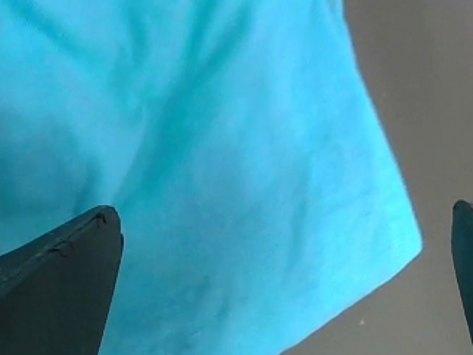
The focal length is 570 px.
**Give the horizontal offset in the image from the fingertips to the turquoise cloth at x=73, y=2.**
Left 6.5 cm

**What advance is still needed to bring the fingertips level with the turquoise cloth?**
About 6.4 cm

